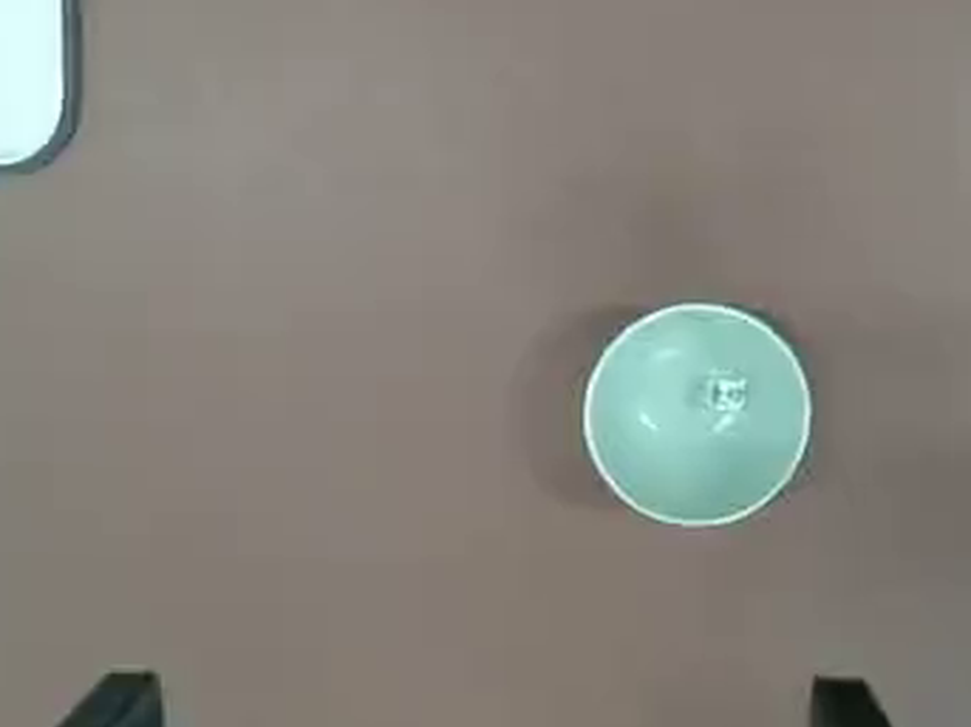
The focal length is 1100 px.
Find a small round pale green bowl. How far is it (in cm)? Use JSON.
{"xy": [700, 394], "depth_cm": 62.8}
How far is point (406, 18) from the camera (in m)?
0.619
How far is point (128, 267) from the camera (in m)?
0.637
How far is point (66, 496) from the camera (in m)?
0.653
